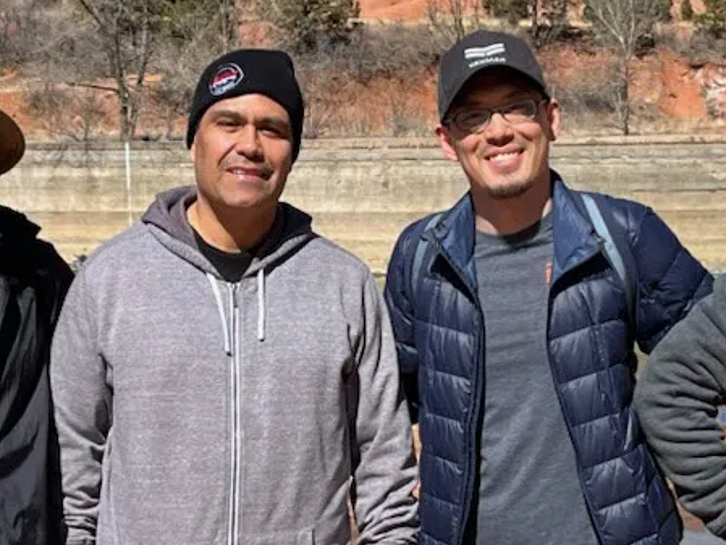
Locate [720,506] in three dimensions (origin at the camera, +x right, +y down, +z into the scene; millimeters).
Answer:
(717, 469, 3075)

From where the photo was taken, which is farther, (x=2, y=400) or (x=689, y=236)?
(x=689, y=236)

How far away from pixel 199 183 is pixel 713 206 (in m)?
27.1

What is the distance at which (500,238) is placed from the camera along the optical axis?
3361 mm

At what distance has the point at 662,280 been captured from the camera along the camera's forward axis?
3.37 m

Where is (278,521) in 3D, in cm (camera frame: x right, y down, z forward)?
(-16, 46, 289)

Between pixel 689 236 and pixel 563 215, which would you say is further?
pixel 689 236

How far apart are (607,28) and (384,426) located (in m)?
41.7

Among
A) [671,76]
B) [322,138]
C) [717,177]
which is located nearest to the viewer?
[717,177]

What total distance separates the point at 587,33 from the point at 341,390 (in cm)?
4507

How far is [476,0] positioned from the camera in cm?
5045

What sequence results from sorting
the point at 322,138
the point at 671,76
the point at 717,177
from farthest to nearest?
the point at 671,76, the point at 322,138, the point at 717,177

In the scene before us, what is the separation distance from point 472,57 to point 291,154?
46 centimetres

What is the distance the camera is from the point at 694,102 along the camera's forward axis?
44.0 m

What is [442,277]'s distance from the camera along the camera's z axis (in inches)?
131

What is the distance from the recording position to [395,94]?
1809 inches

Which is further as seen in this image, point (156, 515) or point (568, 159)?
point (568, 159)

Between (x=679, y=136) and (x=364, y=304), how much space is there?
32.9 metres

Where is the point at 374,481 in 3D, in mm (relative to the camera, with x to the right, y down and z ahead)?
(22, 414, 3075)

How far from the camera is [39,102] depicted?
45.7m

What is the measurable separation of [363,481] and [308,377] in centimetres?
29

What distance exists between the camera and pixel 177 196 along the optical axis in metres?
3.16

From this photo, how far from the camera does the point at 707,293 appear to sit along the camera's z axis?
3436mm
